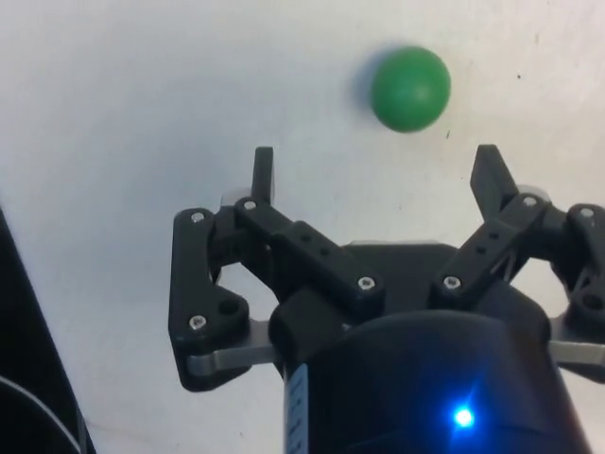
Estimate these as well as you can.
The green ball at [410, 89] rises 4 centimeters from the table.
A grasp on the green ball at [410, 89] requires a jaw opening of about 4 centimeters.
